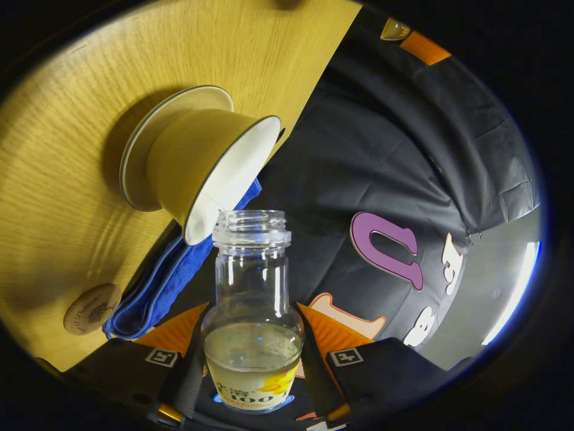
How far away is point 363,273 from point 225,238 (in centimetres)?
57.0

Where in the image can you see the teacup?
(207, 174)

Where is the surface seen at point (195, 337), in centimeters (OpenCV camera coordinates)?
(-4.5, 7.3, 7.1)

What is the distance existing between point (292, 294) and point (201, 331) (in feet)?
1.46

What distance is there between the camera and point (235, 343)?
7.2 cm

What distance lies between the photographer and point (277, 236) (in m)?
0.09

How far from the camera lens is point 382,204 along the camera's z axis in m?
0.52

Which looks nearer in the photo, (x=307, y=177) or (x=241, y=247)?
(x=241, y=247)

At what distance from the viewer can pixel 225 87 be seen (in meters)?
0.12

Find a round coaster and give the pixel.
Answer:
(92, 308)

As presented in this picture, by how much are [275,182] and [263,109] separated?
0.35 meters

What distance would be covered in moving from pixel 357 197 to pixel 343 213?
7.0 cm

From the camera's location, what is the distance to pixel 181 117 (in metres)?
0.08

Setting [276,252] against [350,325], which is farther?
[350,325]

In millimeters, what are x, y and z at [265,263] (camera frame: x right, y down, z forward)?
(-10, 26, 89)

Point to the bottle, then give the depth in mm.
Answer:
(252, 269), 87 mm

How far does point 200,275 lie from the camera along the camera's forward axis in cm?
46.0

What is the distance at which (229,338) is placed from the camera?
0.241 ft

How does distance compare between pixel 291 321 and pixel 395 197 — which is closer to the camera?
pixel 291 321

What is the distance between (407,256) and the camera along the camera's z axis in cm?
52.7
